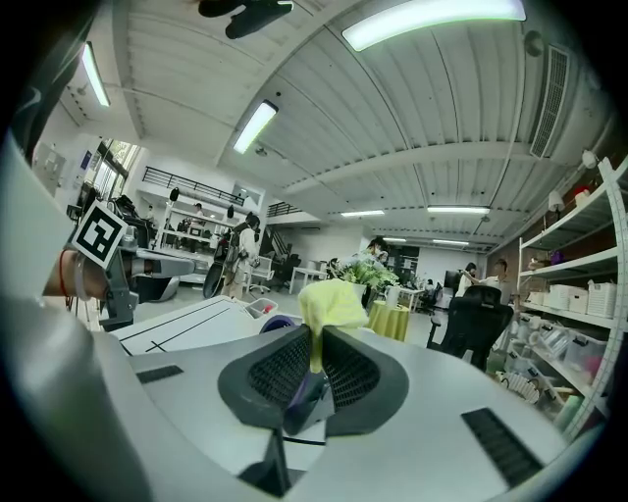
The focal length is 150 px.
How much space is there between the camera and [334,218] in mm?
4761

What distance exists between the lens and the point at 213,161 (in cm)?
259.5

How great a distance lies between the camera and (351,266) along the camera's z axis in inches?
19.16

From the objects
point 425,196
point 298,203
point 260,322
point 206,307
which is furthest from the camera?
point 298,203

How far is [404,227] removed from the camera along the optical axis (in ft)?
15.253

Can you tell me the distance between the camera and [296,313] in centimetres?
267.5

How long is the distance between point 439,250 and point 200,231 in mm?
6944

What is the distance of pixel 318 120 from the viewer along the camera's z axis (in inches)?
62.26

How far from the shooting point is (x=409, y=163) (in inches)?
69.85

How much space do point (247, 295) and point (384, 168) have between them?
352.2 centimetres

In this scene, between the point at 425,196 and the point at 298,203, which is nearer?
the point at 425,196

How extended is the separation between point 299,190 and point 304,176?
0.441m

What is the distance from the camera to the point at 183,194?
228.9 centimetres

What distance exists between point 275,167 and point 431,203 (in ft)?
11.839

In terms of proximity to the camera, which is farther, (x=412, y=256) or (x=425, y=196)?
(x=412, y=256)

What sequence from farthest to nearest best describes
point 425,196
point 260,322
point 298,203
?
point 298,203
point 425,196
point 260,322

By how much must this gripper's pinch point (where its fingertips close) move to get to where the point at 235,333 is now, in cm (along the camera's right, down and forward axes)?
(-26.3, 21.3, 31.0)

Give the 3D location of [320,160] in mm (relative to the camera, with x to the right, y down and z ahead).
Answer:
(63, -1721, 2482)

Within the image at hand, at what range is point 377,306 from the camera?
176.3 cm

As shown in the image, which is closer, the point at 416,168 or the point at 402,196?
the point at 416,168

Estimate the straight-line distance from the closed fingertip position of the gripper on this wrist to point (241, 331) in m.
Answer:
0.474

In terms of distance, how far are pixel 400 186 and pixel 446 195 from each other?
994 millimetres

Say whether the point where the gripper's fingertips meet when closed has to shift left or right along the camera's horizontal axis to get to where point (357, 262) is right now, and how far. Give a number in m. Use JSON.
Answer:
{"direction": "right", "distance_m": 0.143}

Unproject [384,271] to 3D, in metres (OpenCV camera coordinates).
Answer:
(0.212, 0.057, 0.442)

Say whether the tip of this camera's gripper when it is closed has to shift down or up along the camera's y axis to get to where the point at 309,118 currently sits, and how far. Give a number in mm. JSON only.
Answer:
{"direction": "up", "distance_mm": 1851}

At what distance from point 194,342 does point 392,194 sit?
12.227 feet

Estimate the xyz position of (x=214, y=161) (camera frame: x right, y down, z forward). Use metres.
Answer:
(-2.207, -1.980, 2.512)
